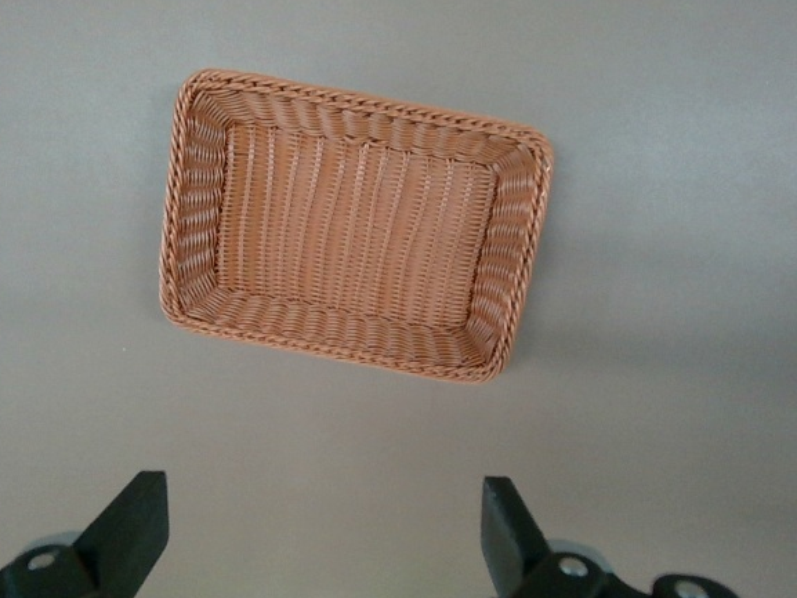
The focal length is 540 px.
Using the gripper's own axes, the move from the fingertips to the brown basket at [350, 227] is 0.00 metres to the right, 0.11 metres up and 0.40 metres forward.
